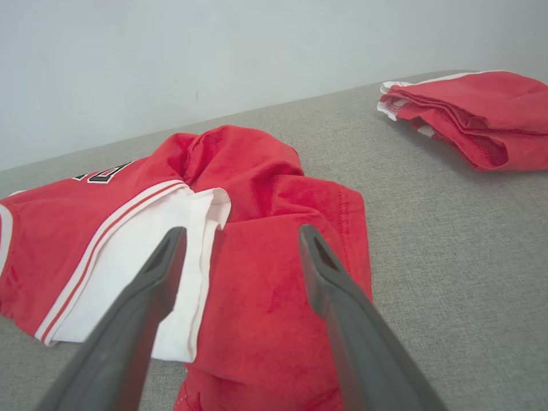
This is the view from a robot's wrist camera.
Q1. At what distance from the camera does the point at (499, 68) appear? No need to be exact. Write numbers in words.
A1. Fifty-eight centimetres.

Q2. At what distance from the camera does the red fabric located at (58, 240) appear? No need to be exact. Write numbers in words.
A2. Twenty-one centimetres.

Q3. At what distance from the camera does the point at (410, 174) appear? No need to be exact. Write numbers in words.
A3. Twenty-five centimetres.

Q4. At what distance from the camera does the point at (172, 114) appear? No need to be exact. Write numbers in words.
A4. Sixty centimetres.

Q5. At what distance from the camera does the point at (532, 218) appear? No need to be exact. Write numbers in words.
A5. Twenty centimetres.

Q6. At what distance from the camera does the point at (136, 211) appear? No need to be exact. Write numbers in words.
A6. Twenty-one centimetres.

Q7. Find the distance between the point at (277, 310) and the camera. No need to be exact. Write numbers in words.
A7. Fifteen centimetres.

